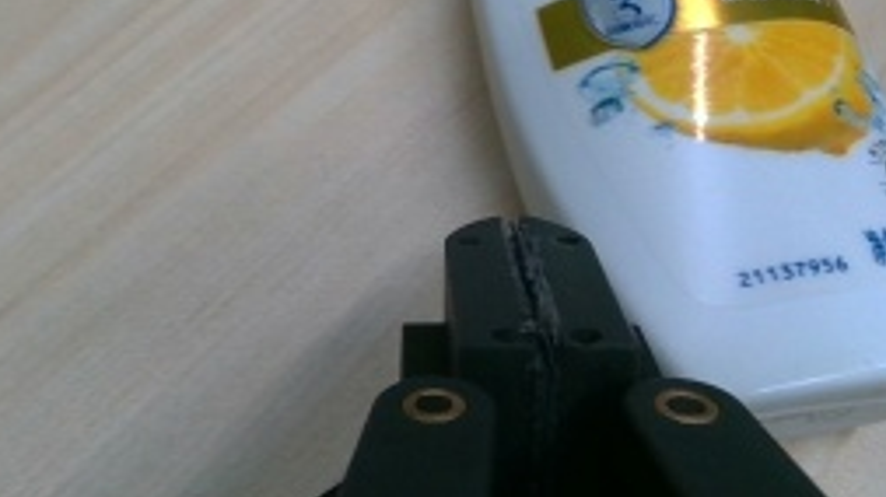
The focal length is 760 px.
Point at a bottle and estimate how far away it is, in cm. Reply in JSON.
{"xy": [709, 145], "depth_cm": 11.3}
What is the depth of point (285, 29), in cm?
15.0
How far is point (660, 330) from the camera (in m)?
0.092
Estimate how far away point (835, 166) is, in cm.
11.0
